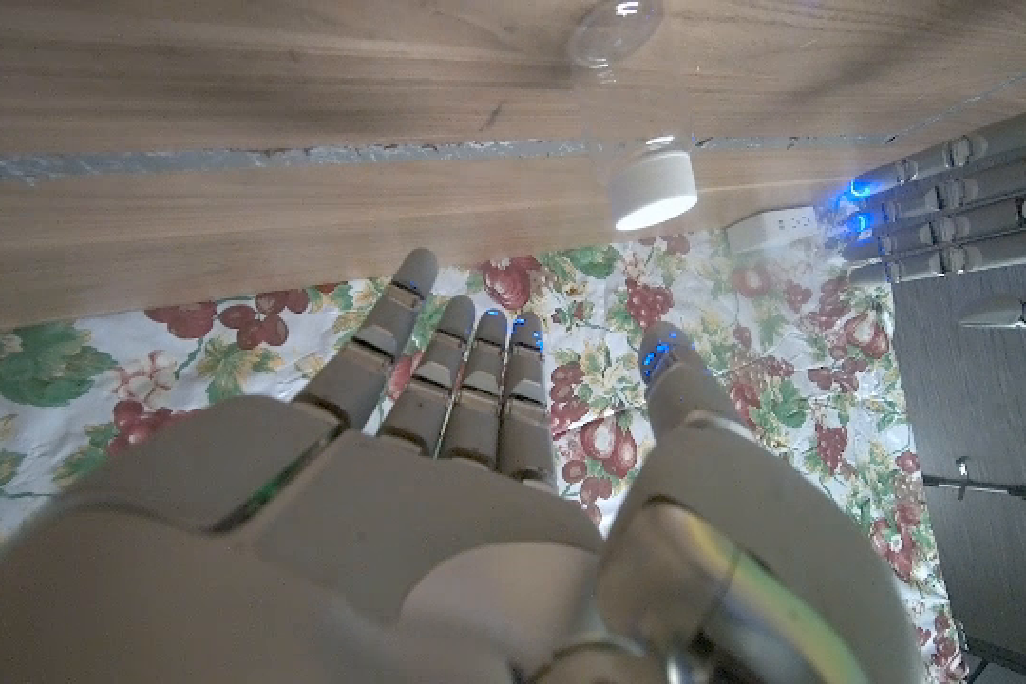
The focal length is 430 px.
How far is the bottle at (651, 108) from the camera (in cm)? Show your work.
True size ≈ 4.4 cm
Opposite edges: (585, 122), (687, 101)
Size in pixels = sqrt((687 - 585)^2 + (122 - 101)^2) = 104 px
Depth = focal length * true size / size in pixels = 430 * 4.4 / 104 = 18.2 cm
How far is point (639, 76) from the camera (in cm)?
18.2
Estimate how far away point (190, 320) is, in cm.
40.8
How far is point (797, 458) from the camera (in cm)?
69.9
